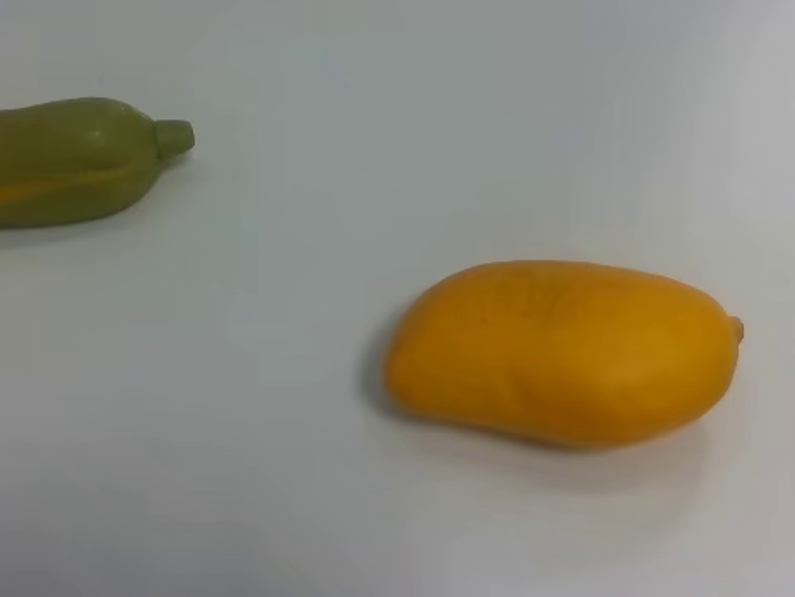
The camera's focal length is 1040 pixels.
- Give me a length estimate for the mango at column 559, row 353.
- 11.4 centimeters.
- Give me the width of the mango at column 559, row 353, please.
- 6.4 centimeters.
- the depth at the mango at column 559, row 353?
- 33.7 centimeters.
